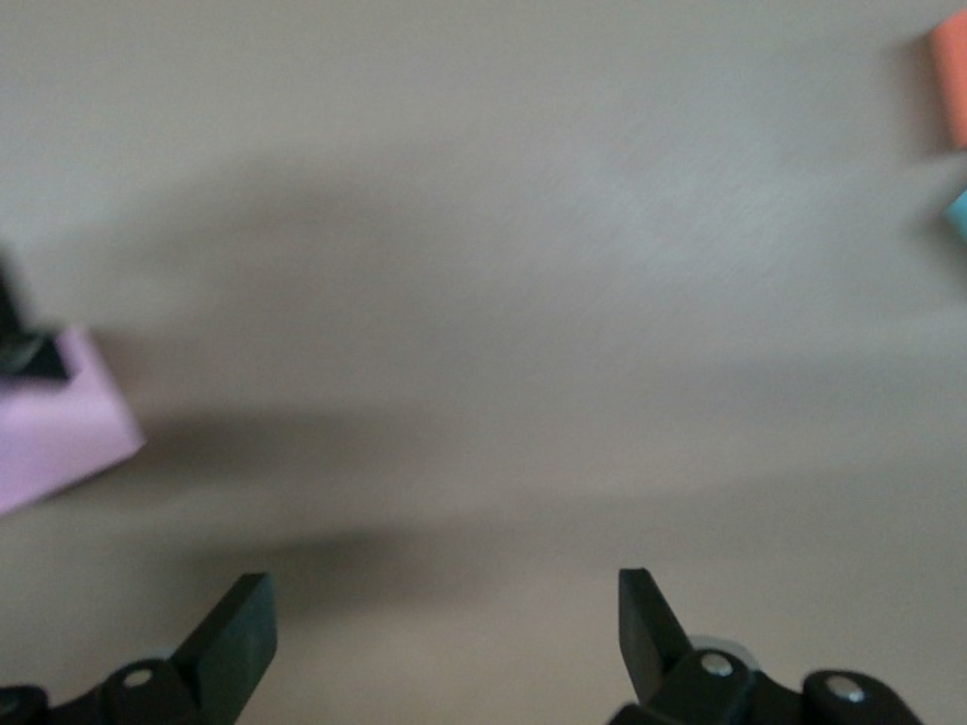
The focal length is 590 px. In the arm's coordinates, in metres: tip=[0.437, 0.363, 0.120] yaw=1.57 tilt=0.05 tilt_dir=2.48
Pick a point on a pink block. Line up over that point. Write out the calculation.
Pink block: at (53, 423)
Spot straight below the gripper: (454, 467)
Error right in the picture ~ -0.189 m
Error up in the picture ~ 0.025 m
Picture right, in the arm's axes = (cos(yaw), sin(yaw)) = (cos(1.57), sin(1.57)) = (0.001, 1.000)
Picture up, in the arm's axes = (-sin(yaw), cos(yaw)) = (-1.000, 0.001)
Move = error right * picture right + error up * picture up = -0.189 * (0.001, 1.000) + 0.025 * (-1.000, 0.001) = (-0.025, -0.189) m
Target = tip + move = (0.437, 0.363) + (-0.025, -0.189) = (0.412, 0.174) m
Length of the move = sqrt((-0.025)**2 + (-0.189)**2) = 0.191 m
Lined up before moving (within 0.02 m)? 0.191 >= 0.02, so no
